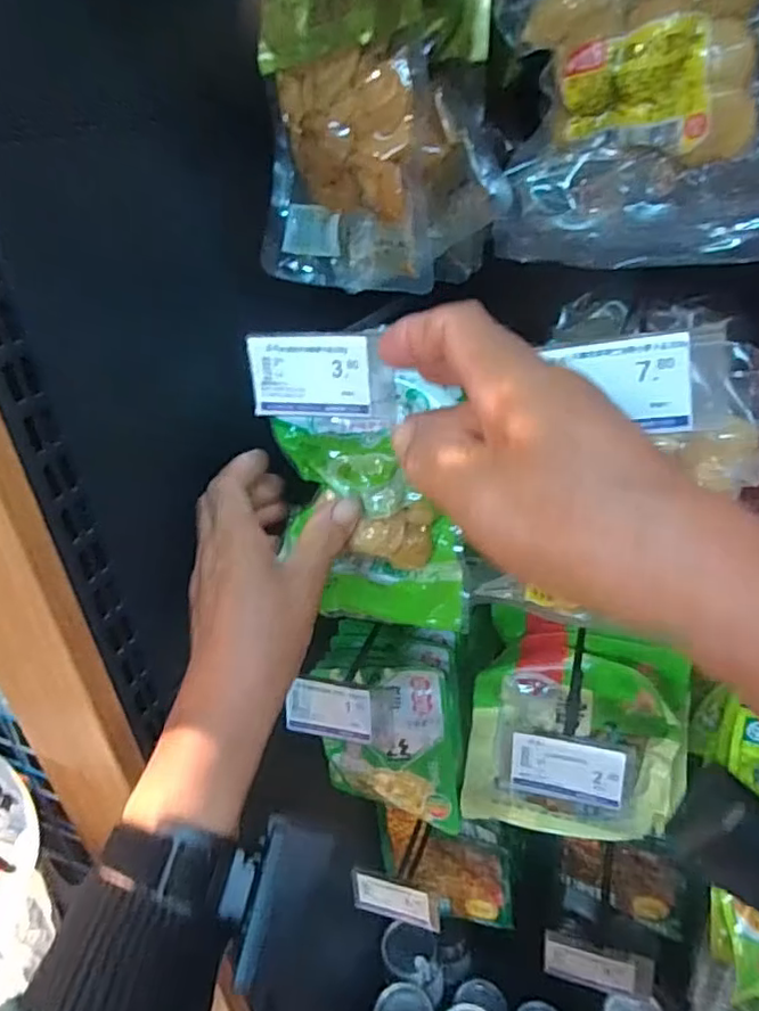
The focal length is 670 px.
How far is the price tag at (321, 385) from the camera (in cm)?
34.3
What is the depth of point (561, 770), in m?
0.41
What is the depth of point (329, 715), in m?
0.46
